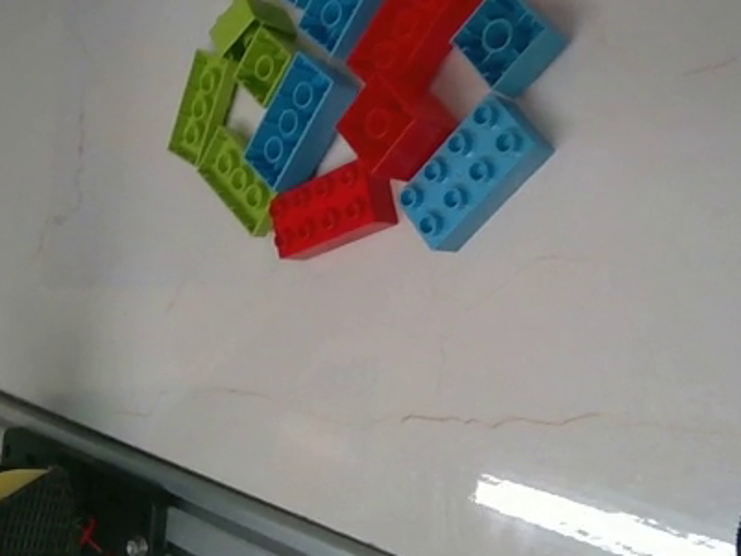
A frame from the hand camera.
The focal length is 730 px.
### After a top-bottom mirror of this image, would the blue brick at (509, 43) sit in the left or right half?
Right

### To put the blue brick at (509, 43) dead centre, is aiming the camera a bit more to the right the correct fix?
Yes

